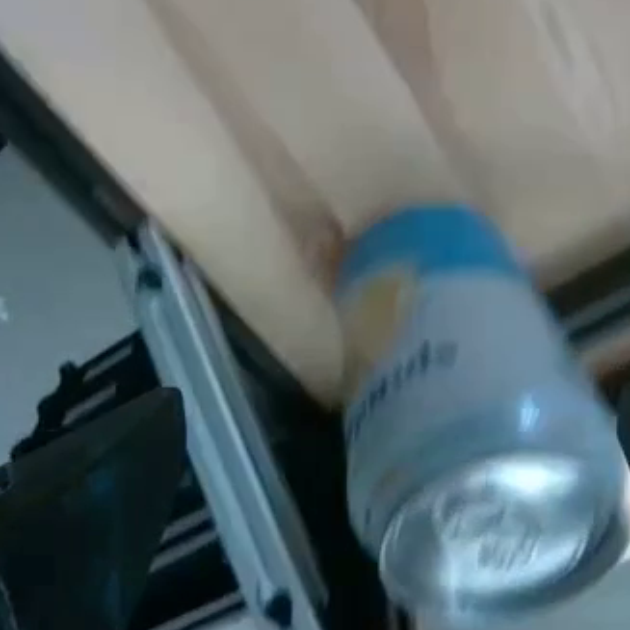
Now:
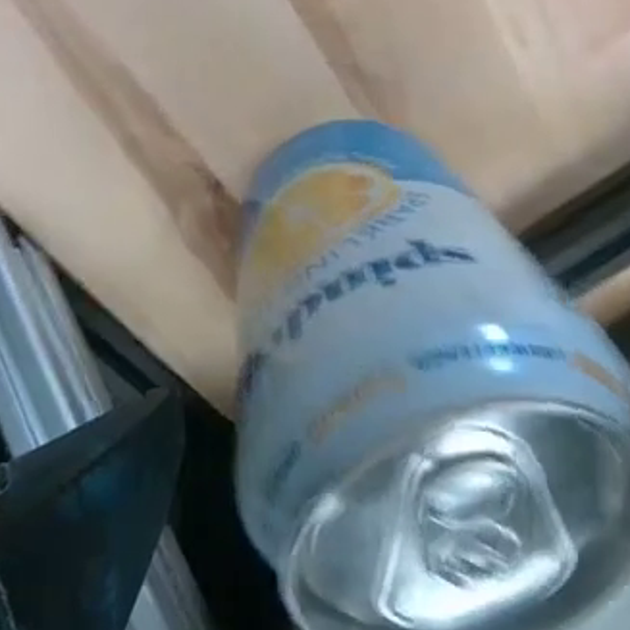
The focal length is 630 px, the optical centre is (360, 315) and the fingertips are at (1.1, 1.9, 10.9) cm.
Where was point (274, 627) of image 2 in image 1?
[368, 587]
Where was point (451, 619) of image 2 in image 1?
[492, 589]
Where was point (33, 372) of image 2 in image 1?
[198, 371]
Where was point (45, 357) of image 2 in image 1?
[207, 360]
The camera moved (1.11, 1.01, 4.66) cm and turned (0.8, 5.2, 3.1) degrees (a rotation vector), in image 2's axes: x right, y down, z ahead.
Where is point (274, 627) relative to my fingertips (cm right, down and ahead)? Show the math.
In image 1: (368, 587)
Lens distortion: small
Without the rotation = (368, 587) rotated by (-0.8, -5.2, -3.1) degrees = (326, 599)
Shift in x = 326 − 274 = 52 px
Pixels from centre = 326 − 360 = -34 px
Depth = (focal length × move right − pixels from centre × move ahead) / shift = (630 × 1.11 − (-34) × 4.66) / 52 = (699.3 − (-158.44)) / 52 = 857.74 / 52 = 16.5 cm
Right of the camera = (x − centre x) × depth / focal length = (274 − 360) × 16.5 / 630 = -2.3 cm
Down from the camera = (y − centre y) × depth / focal length = (627 − 315) × 16.5 / 630 = 8.2 cm
From the fingertips = (right, down, depth) − fingertips = (-2.3, 8.2, 16.5) − (1.1, 1.9, 10.9) = (-3.4, 6.3, 5.6) cm
Between the fingers? no
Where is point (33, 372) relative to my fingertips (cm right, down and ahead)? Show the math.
In image 1: (198, 371)
Lens distortion: small
Without the rotation = (198, 371) rotated by (-0.8, -5.2, -3.1) degrees = (139, 392)
Shift in x = 139 − 33 = 106 px
Pixels from centre = 139 − 360 = -221 px
Depth = (focal length × move right − pixels from centre × move ahead) / shift = (630 × 1.11 − (-221) × 4.66) / 106 = (699.3 − (-1029.86)) / 106 = 1729.16 / 106 = 16.3 cm
Right of the camera = (x − centre x) × depth / focal length = (33 − 360) × 16.3 / 630 = -8.5 cm
Down from the camera = (y − centre y) × depth / focal length = (372 − 315) × 16.3 / 630 = 1.5 cm
From the fingertips = (right, down, depth) − fingertips = (-8.5, 1.5, 16.3) − (1.1, 1.9, 10.9) = (-9.6, -0.4, 5.4) cm
Between the fingers? no
